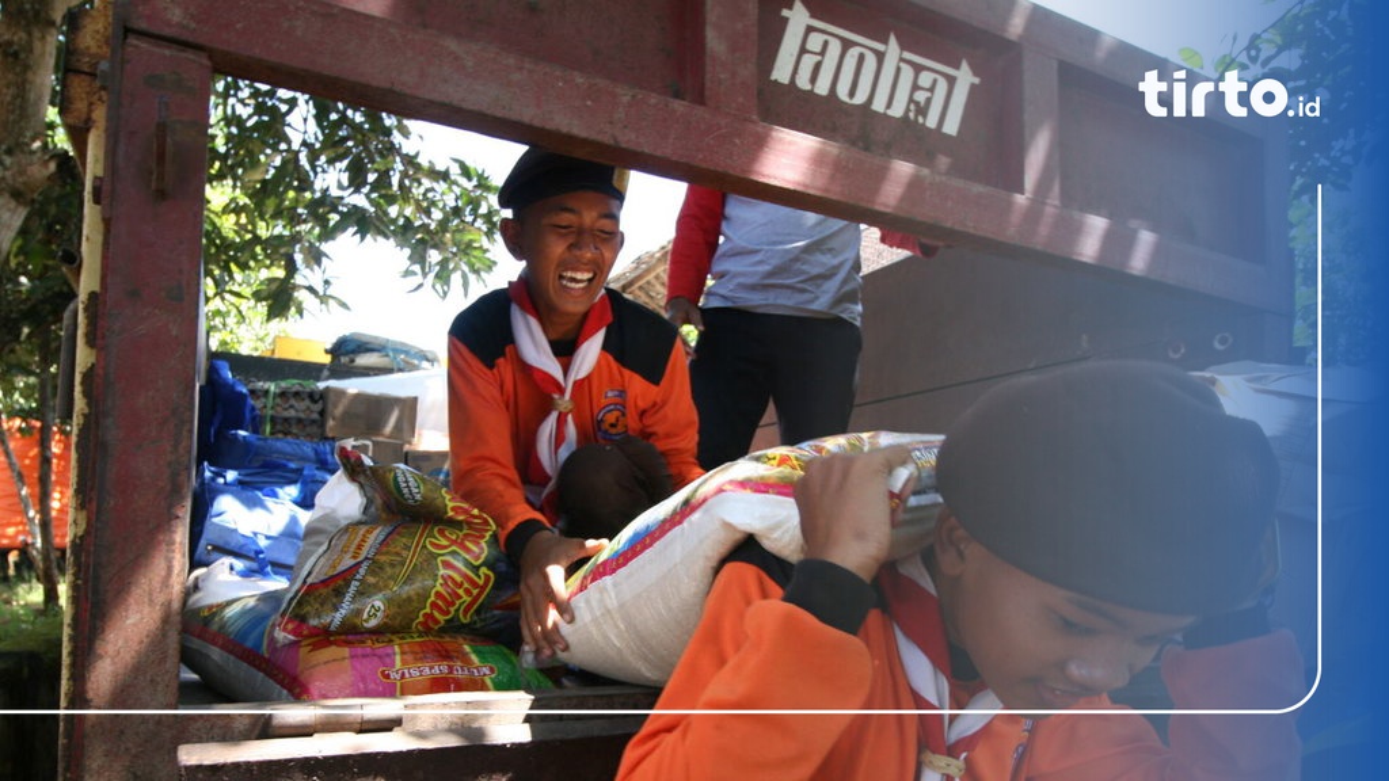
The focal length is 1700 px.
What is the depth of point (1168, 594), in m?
1.628
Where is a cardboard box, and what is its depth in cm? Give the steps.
Location: (368, 415)
Endpoints: (324, 410), (414, 421)
Apparent size = √((414 - 324)² + (421 - 410)²) = 91 px
Physical size ≈ 25.7 cm
Distance = focal length · physical size / apparent size = 1700 · 25.7 / 91 = 480.1 cm
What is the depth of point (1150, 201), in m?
2.697
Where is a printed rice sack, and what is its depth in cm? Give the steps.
Location: (693, 545)
Endpoints: (522, 658), (939, 437)
Apparent size = √((939 - 522)² + (658 - 437)²) = 472 px
Physical size ≈ 56.0 cm
Distance = focal length · physical size / apparent size = 1700 · 56.0 / 472 = 201.7 cm
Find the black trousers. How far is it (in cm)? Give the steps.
Location: (771, 376)
Endpoints: (695, 400), (862, 347)
Apparent size = √((862 - 695)² + (400 - 347)²) = 175 px
Physical size ≈ 33.3 cm
Distance = focal length · physical size / apparent size = 1700 · 33.3 / 175 = 323.5 cm
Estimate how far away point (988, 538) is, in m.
1.702
